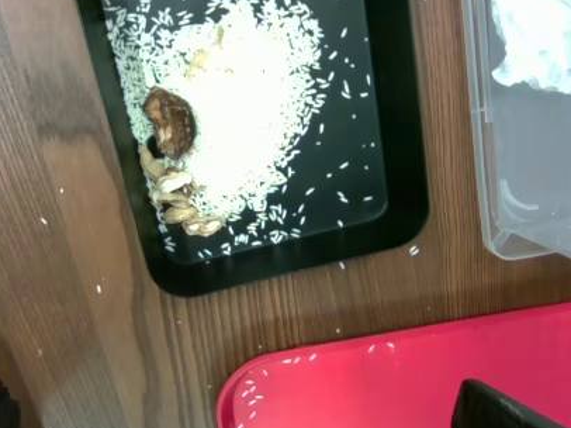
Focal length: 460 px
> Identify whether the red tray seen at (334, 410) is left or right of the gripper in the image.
right
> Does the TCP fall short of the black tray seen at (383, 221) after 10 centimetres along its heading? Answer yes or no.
Yes.
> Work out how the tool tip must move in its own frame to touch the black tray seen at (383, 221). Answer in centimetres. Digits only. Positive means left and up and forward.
-11.0, -6.4, 24.1
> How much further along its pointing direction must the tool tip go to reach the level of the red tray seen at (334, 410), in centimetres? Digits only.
20.9
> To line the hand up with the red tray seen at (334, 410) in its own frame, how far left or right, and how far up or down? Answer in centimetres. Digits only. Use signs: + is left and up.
-8.2, -22.1
